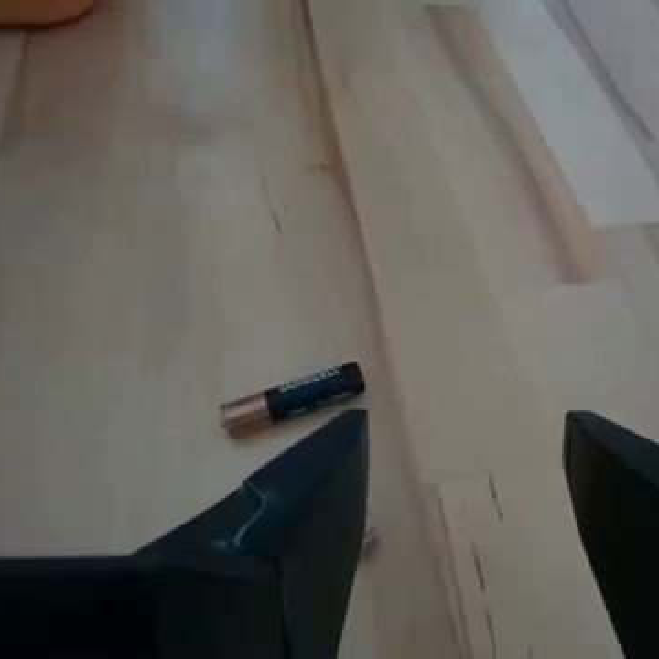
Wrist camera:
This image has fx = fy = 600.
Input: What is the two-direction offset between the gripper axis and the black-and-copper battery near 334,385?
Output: 3.2 cm left / 2.4 cm down
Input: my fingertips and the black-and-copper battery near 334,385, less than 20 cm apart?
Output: Yes
